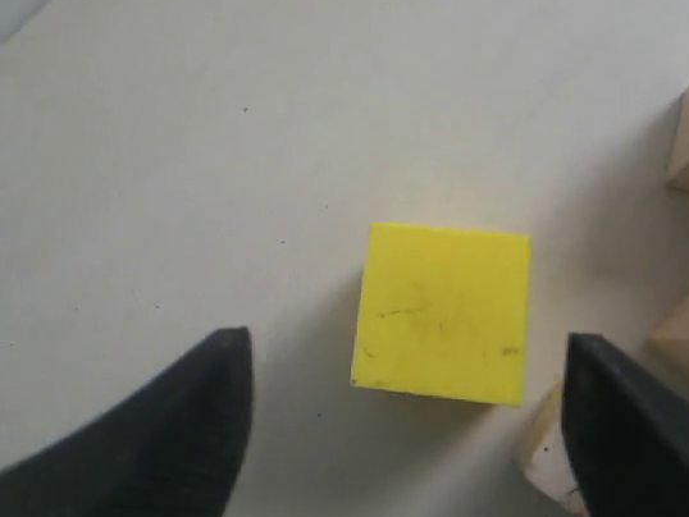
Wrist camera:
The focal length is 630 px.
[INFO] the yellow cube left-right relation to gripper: right
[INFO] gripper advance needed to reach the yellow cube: 95mm
